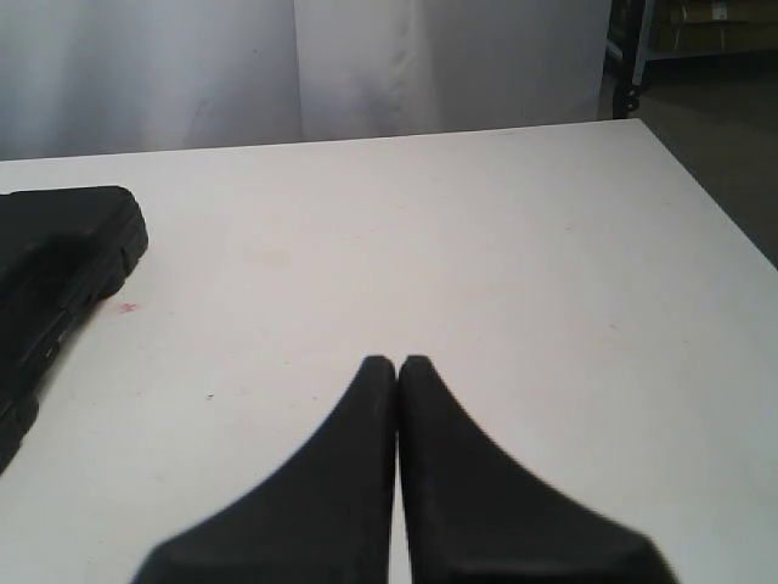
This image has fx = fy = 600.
Question: Estimate how much forward motion is left before the fingertips draw even with the matte black plastic case @ (71,242).
Answer: about 12.4 in

Question: Quick one: is the matte black plastic case @ (71,242) leftward of the tool tip?
Answer: yep

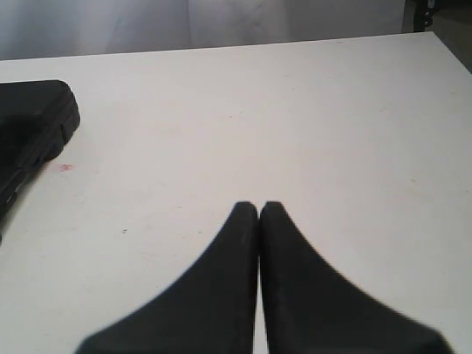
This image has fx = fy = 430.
Question: Estimate how much forward motion is left before the fingertips draw even with the matte black plastic case @ (24,120).
Answer: about 12.4 in

Question: Quick one: is the matte black plastic case @ (24,120) leftward of the tool tip?
Answer: yep

